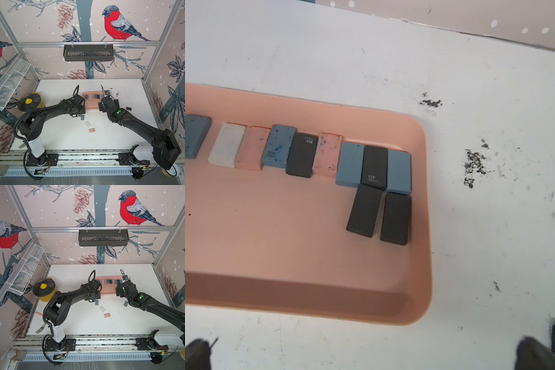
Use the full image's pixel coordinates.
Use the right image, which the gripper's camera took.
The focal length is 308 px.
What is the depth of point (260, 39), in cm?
39.8
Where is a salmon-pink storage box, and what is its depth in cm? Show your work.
Pixel: (237, 232)
Opposite edges: (242, 309), (262, 93)
Span in pixels = √((262 - 242)² + (309 - 93)²) = 217 px
Real span ≈ 18.7 cm
Distance from the camera = focal length · real span / span in pixels = 308 · 18.7 / 217 = 26.5 cm
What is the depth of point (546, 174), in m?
0.353
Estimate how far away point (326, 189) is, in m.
0.306
